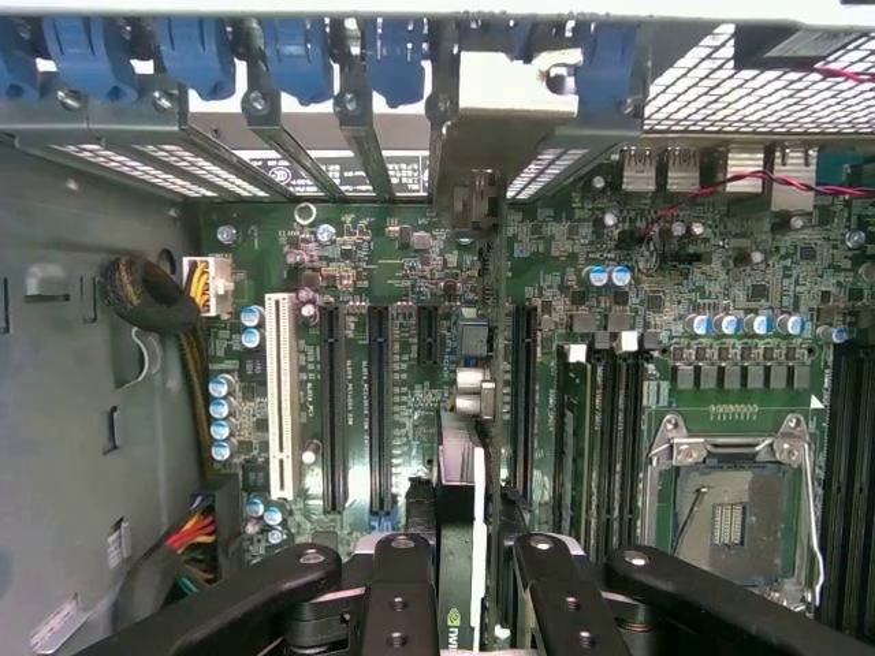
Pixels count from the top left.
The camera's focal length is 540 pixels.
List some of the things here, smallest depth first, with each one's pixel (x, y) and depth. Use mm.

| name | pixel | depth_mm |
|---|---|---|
| blue plastic latch | [297, 51] | 102 |
| blue plastic latch | [196, 52] | 103 |
| blue plastic latch | [92, 56] | 103 |
| blue plastic latch | [609, 51] | 103 |
| blue plastic latch | [394, 47] | 104 |
| white PCI slot | [280, 334] | 220 |
| blue silver capacitor | [598, 275] | 222 |
| blue silver capacitor | [621, 275] | 222 |
| blue silver capacitor | [252, 316] | 223 |
| blue silver capacitor | [252, 338] | 223 |
| blue silver capacitor | [222, 386] | 224 |
| blue silver capacitor | [219, 409] | 224 |
| blue silver capacitor | [222, 429] | 225 |
| black memory slot | [379, 316] | 226 |
| blue silver capacitor | [755, 324] | 226 |
| black memory slot | [524, 319] | 227 |
| blue silver capacitor | [792, 324] | 227 |
| black memory slot | [332, 361] | 230 |
| green computer motherboard | [667, 386] | 236 |

